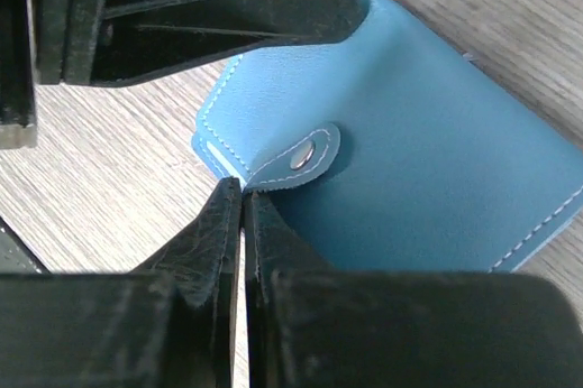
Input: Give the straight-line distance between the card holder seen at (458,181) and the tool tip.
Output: Something like 0.062 m.
